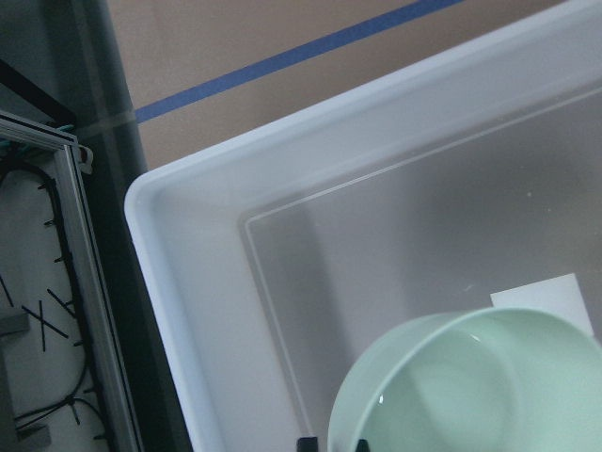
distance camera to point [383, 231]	26 centimetres
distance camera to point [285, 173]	24 centimetres
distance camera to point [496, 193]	25 centimetres
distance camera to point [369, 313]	26 centimetres
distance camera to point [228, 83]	29 centimetres
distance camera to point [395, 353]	17 centimetres
